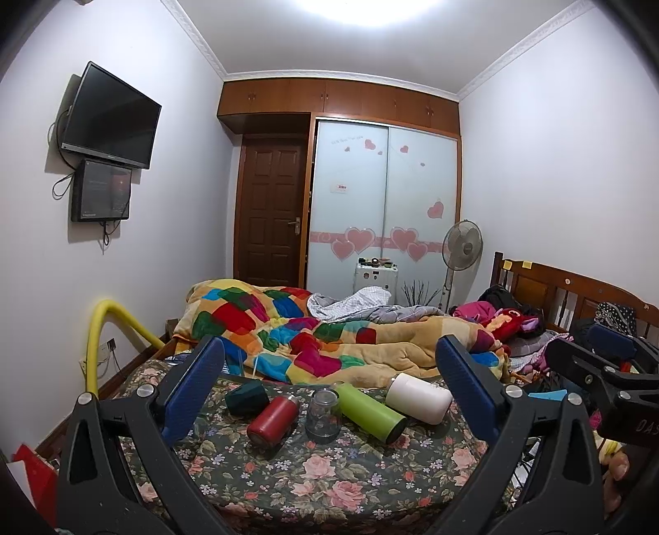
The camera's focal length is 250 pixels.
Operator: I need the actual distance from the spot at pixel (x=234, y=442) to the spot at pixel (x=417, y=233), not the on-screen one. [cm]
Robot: It comes to 238.4 cm.
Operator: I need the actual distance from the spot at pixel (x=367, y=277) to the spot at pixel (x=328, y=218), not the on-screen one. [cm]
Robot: It comes to 70.0 cm.
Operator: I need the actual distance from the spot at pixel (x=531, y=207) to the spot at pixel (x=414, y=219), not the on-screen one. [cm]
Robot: It comes to 123.1 cm.
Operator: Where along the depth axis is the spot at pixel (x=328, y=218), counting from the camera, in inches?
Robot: Approximately 94.7 in.
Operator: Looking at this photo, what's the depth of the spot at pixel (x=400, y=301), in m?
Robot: Roughly 2.445 m.
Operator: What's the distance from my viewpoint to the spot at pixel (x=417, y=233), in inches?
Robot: It's about 94.9 in away.
